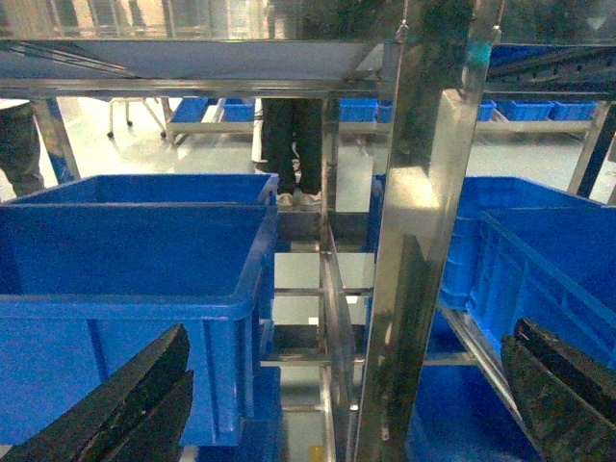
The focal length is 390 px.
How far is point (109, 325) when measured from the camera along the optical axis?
343mm

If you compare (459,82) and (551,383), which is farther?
(459,82)

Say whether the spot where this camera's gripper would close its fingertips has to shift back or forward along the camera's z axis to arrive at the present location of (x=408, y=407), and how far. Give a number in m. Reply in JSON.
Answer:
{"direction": "forward", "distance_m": 0.184}

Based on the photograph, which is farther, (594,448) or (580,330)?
(580,330)

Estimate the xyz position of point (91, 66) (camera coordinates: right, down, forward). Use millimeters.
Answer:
(-204, -157, 350)

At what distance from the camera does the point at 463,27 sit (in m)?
0.158

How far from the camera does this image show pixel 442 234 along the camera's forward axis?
0.205 m

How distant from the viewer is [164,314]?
322mm

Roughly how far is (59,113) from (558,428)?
113.7 centimetres

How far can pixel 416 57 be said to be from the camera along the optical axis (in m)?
0.163

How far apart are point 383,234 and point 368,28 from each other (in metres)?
0.097

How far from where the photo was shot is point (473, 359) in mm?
595

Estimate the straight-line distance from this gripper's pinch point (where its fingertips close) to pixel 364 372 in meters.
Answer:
0.179

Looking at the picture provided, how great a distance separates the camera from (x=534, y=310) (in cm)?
44.0

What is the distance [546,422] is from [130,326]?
0.339m

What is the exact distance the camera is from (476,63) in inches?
6.46

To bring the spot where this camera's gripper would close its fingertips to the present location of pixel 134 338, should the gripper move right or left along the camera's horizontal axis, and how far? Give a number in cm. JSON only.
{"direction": "left", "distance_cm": 17.4}

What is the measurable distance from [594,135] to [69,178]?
1.275 m

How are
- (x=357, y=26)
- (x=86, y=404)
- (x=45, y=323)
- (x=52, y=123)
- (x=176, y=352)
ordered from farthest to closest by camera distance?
1. (x=52, y=123)
2. (x=45, y=323)
3. (x=357, y=26)
4. (x=176, y=352)
5. (x=86, y=404)

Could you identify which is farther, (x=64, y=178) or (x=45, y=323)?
(x=64, y=178)

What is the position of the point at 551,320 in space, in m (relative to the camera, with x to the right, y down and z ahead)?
(0.245, 0.083, 0.407)

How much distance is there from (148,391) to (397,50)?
0.159m

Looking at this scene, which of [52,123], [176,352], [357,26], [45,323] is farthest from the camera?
[52,123]

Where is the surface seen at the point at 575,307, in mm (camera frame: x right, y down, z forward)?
(243, 63, 368)

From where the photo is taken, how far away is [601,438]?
0.072 metres

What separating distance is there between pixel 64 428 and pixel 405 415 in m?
0.266

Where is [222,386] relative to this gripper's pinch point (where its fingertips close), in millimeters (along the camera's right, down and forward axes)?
(-100, 117, 274)
